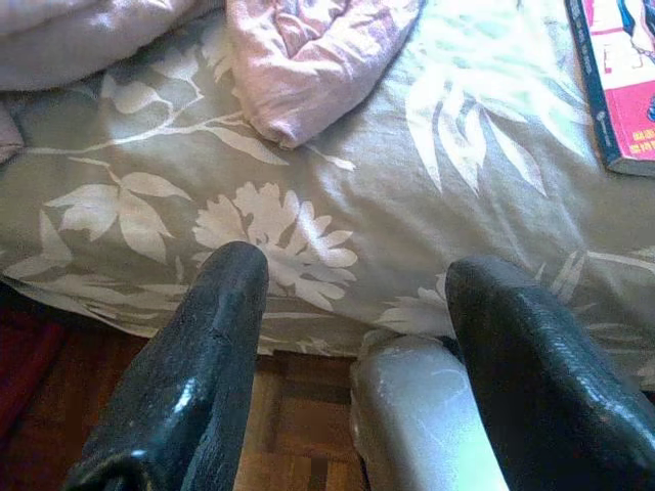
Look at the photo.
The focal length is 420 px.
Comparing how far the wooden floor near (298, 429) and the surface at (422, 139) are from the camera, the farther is the wooden floor near (298, 429).
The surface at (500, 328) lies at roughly 7.4 cm from the camera.
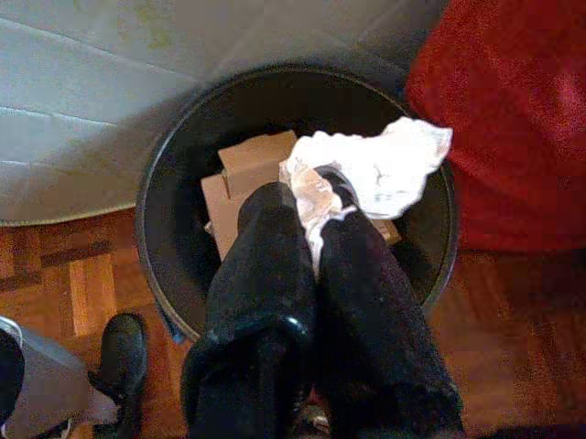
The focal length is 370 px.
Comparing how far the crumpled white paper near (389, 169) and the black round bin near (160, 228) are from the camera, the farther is the black round bin.
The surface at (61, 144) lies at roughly 44.0 cm from the camera.
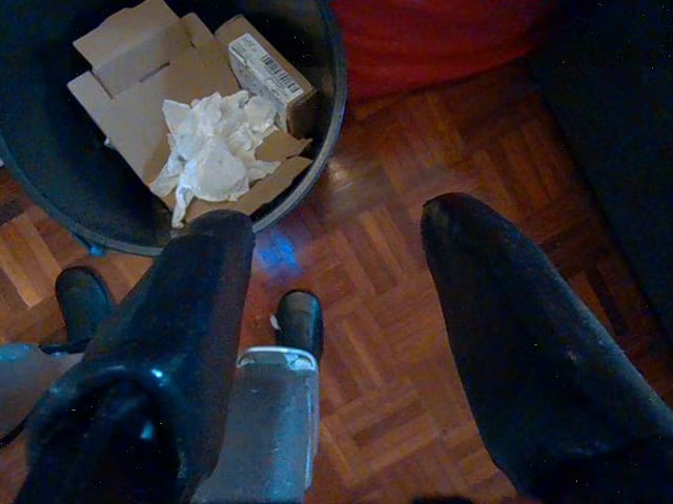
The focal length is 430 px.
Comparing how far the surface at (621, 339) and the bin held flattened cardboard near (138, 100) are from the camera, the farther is the surface at (621, 339).
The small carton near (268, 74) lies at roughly 46.4 cm from the camera.
